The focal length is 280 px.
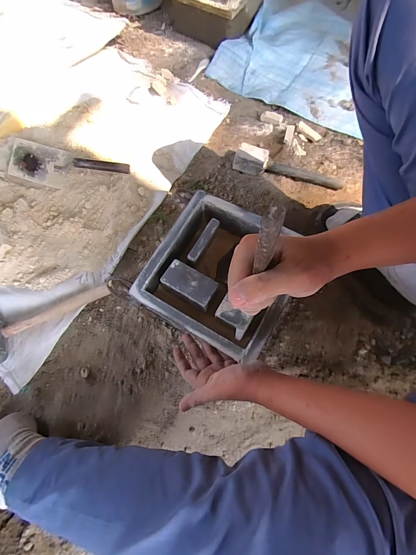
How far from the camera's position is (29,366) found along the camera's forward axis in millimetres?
539

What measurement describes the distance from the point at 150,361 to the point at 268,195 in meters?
0.47

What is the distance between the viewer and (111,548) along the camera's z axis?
12.54 inches

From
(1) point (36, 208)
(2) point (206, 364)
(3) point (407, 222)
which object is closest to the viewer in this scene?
(3) point (407, 222)

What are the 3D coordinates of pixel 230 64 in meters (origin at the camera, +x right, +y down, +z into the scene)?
(0.064, -0.614, 0.805)

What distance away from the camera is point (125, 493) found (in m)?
0.34

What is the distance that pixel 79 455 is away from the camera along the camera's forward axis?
0.40 metres

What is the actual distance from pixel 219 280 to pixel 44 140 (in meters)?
0.60

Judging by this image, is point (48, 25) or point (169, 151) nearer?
point (169, 151)

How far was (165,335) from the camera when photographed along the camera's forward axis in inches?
23.01

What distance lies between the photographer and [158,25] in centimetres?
88.7

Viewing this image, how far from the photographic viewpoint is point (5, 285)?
591 millimetres

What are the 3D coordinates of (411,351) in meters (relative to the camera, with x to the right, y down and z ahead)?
(0.379, 0.138, 0.551)

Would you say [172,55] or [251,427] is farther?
[172,55]

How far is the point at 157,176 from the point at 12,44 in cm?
76.5

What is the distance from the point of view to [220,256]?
1.893 ft

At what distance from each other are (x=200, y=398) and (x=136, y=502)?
0.14 metres

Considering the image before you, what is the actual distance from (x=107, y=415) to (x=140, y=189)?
19.50 inches

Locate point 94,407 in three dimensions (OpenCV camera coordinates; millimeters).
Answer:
(-220, 251, 542)

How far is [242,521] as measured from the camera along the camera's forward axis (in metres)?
0.28

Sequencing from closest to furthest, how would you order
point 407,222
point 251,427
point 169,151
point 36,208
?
1. point 407,222
2. point 251,427
3. point 36,208
4. point 169,151

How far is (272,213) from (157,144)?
0.66m

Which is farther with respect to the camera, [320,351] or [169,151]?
[169,151]
